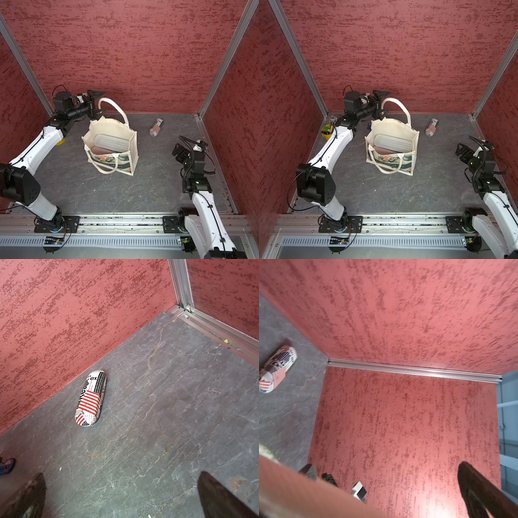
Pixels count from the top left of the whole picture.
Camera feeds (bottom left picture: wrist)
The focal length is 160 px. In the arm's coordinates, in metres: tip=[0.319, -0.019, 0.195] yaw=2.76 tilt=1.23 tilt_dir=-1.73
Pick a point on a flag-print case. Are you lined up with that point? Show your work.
Flag-print case: at (90, 397)
Spot straight below the gripper: (188, 513)
Gap right in the picture ≈ -0.173 m
Gap up in the picture ≈ 0.230 m
Picture right, in the arm's axes = (cos(yaw), sin(yaw)) = (cos(2.76), sin(2.76)) = (-0.928, 0.372)
Picture up, in the arm's axes = (-sin(yaw), cos(yaw)) = (-0.372, -0.928)
Move = gap right × picture right + gap up × picture up = -0.173 × (-0.928, 0.372) + 0.230 × (-0.372, -0.928) = (0.075, -0.278) m
New position = tip + move = (0.319, -0.019) + (0.075, -0.278) = (0.394, -0.297) m
Length of the move = √(0.075² + (-0.278)²) = 0.288 m
Lined up (within 0.02 m)? 0.288 ≥ 0.02, so no
